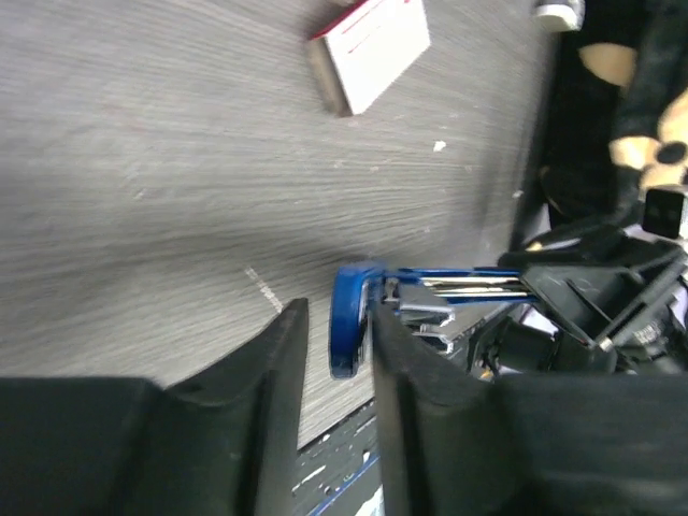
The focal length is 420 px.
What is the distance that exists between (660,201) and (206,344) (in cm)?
38.5

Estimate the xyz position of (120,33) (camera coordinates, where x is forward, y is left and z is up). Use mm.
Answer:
(122, 65, 66)

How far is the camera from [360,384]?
0.992 feet

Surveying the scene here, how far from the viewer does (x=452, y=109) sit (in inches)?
11.92

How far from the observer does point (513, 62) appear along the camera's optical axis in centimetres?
37.4

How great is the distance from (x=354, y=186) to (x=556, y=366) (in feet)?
1.29

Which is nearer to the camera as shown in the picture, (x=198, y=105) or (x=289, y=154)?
(x=198, y=105)

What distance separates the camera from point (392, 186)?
267mm

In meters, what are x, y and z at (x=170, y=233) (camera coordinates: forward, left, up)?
(0.152, 0.063, 0.009)

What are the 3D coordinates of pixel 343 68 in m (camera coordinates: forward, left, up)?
(0.178, 0.000, 0.081)

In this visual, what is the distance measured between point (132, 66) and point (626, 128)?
0.46 m

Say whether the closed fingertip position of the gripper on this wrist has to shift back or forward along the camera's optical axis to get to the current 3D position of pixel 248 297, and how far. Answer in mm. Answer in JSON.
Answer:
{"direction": "forward", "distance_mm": 42}

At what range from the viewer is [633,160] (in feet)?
1.40

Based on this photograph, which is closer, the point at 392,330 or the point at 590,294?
the point at 392,330

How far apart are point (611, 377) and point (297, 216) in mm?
177

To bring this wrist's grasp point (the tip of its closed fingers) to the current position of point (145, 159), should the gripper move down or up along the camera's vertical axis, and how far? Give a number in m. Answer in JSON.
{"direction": "up", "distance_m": 0.050}

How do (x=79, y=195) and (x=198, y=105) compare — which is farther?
(x=198, y=105)

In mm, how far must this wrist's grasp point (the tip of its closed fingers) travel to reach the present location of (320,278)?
83

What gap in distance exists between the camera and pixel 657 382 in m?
0.04

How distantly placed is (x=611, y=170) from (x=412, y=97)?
296mm

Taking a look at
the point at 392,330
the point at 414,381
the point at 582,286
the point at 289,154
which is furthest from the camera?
the point at 582,286

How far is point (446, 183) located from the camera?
330 millimetres

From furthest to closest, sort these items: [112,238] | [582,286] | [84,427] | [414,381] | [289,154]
[582,286] → [289,154] → [112,238] → [414,381] → [84,427]

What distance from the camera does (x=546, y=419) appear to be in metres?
0.03

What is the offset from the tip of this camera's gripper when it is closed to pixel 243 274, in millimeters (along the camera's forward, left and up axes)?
(36, 42, 10)

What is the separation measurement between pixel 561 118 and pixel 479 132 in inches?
7.91

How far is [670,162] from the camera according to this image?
0.43 m
